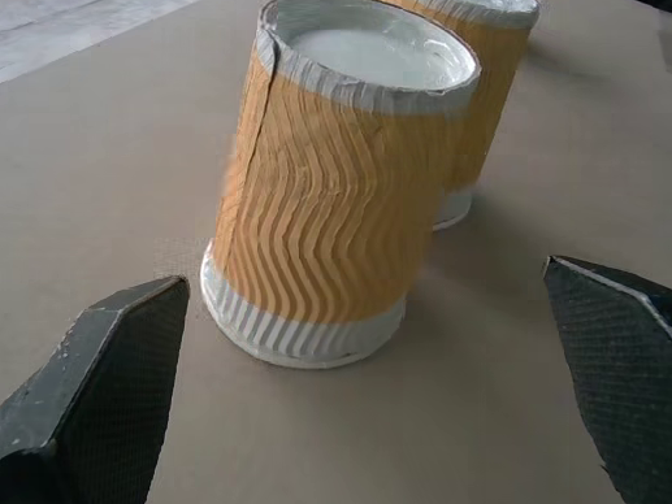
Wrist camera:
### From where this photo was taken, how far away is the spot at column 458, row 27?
0.171 metres

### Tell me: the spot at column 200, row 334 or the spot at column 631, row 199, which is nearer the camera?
The spot at column 200, row 334

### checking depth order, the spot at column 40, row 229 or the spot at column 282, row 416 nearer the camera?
The spot at column 282, row 416

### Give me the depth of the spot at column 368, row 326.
0.154 metres

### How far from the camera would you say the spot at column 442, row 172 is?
0.138 metres

